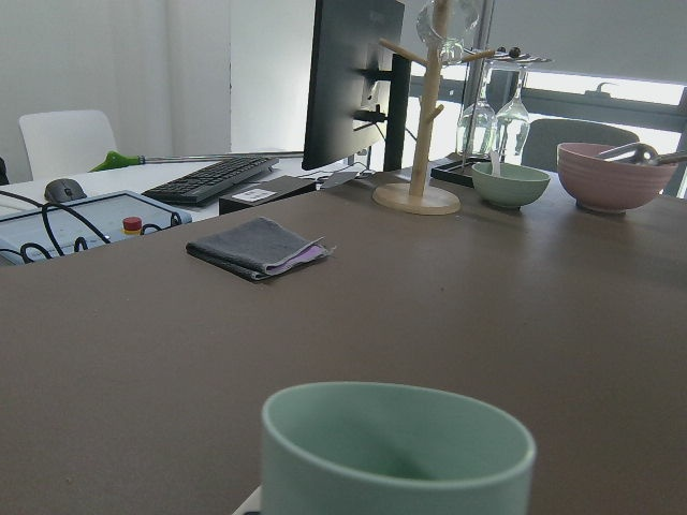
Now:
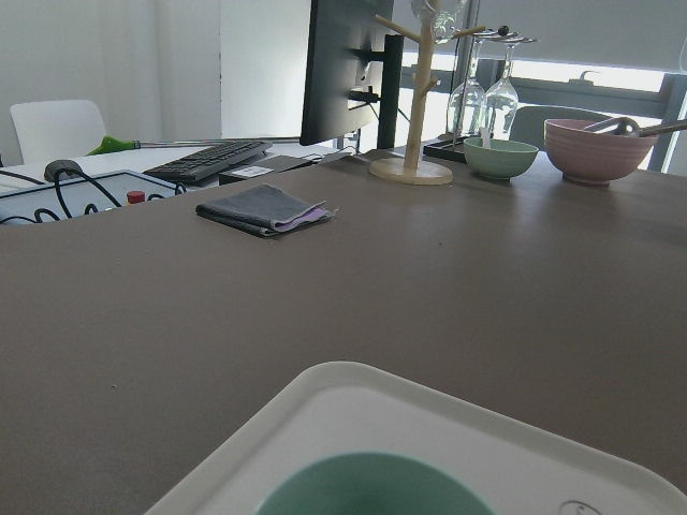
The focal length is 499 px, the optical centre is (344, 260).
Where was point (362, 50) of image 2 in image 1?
[368, 70]
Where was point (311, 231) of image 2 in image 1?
[306, 272]
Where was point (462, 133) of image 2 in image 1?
[472, 154]
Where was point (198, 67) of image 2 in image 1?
[208, 77]
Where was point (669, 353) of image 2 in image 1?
out of view
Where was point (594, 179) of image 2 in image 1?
[609, 208]
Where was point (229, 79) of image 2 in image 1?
[239, 90]
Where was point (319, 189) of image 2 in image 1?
[318, 220]
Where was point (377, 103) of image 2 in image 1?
[384, 123]
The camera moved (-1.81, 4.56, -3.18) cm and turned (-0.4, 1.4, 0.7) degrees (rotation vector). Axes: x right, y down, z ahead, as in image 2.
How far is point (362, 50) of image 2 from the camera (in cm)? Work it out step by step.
In image 1: (368, 70)
Lens distortion: small
Corrected for the turn = (368, 70) rotated by (0.4, -1.4, -0.7) degrees = (353, 66)
Parallax in y = 66 − 50 = 16 px
Pixels from centre = 66 − 260 = -194 px
Depth = (focal length × move down − pixels from centre × move ahead) ÷ parallax = (499 × 4.56 − (-194) × (-3.18)) ÷ 16 = (2275.44 − 616.92) ÷ 16 = 1658.52 ÷ 16 = 103.7 cm
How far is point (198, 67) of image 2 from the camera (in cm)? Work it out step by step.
In image 1: (208, 77)
Lens distortion: small
Corrected for the turn = (208, 77) rotated by (0.4, -1.4, -0.7) degrees = (192, 73)
Parallax in x = 192 − 198 = -6 px, too small to triangulate
Estimated depth ≈ 224.7 cm
